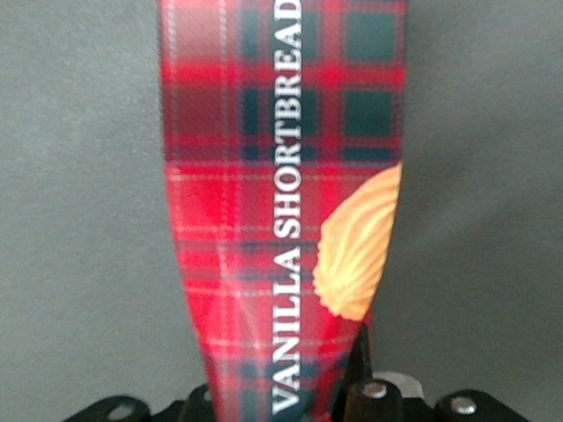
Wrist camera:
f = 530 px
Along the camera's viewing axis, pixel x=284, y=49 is 81 mm out.
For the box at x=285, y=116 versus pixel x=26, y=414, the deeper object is pixel x=26, y=414.
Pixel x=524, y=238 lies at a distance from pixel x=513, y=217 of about 10 mm.
